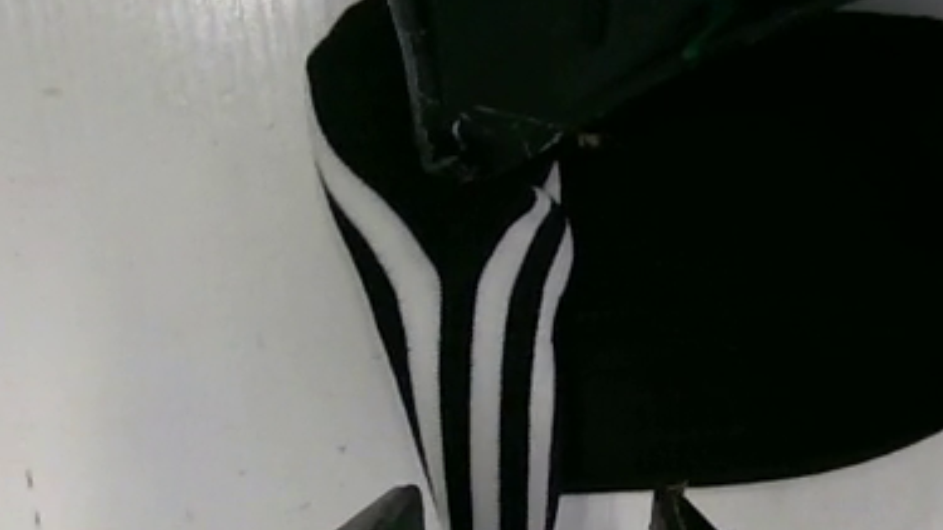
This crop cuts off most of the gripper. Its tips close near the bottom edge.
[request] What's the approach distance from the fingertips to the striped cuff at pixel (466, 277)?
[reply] 2.5 centimetres
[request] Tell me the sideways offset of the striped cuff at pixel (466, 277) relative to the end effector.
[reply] Left: 1.0 centimetres
